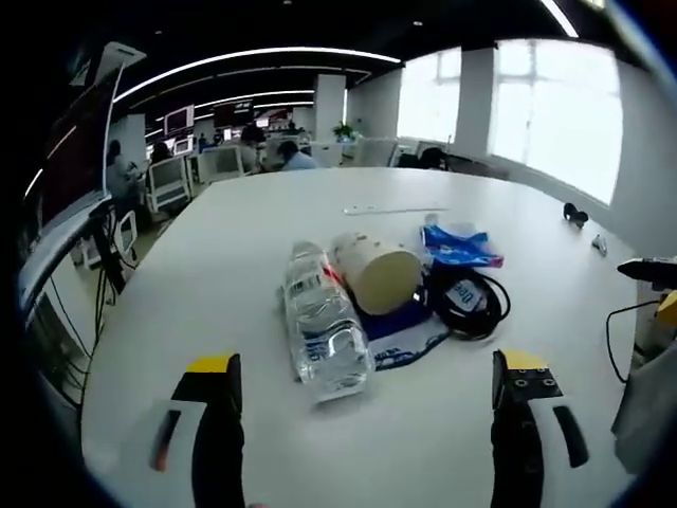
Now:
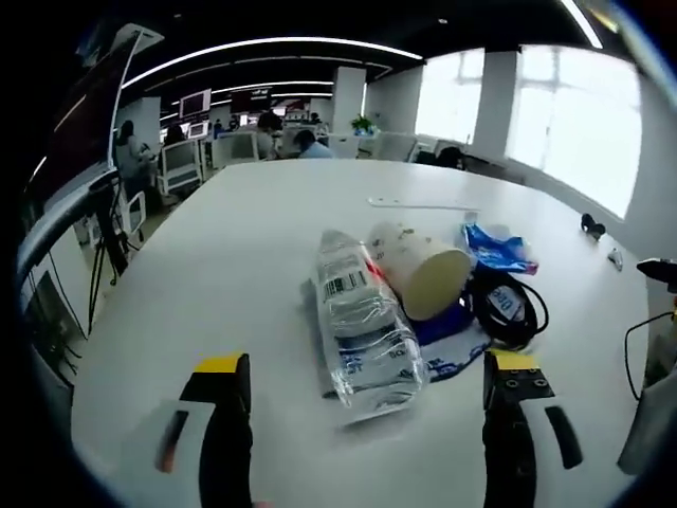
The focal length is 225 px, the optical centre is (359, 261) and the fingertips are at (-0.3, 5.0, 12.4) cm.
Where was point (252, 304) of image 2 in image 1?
[235, 311]
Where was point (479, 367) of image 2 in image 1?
[438, 356]
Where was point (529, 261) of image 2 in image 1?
[494, 255]
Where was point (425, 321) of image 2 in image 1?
[384, 315]
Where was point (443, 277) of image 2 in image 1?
[392, 276]
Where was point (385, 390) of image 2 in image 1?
[341, 374]
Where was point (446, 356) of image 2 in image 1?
[404, 345]
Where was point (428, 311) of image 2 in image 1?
[385, 306]
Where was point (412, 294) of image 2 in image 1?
[362, 292]
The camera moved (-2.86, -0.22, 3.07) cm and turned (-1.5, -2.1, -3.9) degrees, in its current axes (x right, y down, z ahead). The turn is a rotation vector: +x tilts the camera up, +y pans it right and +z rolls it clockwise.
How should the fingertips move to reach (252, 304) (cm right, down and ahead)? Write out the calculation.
Same point in image 1: (235, 311)
Lens distortion: too large to triangulate
Estimated depth ≈ 19.8 cm
Right of the camera ≈ -10.4 cm
Down from the camera ≈ 4.2 cm
Offset = (right, down, depth) − fingertips = (-10.4, 4.2, 19.8) − (-0.3, 5.0, 12.4) = (-10.1, -0.8, 7.4) cm
Between the fingers? no
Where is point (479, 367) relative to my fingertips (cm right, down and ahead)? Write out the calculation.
Same point in image 1: (438, 356)
Lens distortion: too large to triangulate
Estimated depth ≈ 15.7 cm
Right of the camera ≈ 10.4 cm
Down from the camera ≈ 9.2 cm
Offset = (right, down, depth) − fingertips = (10.4, 9.2, 15.7) − (-0.3, 5.0, 12.4) = (10.7, 4.2, 3.3) cm
Between the fingers? no
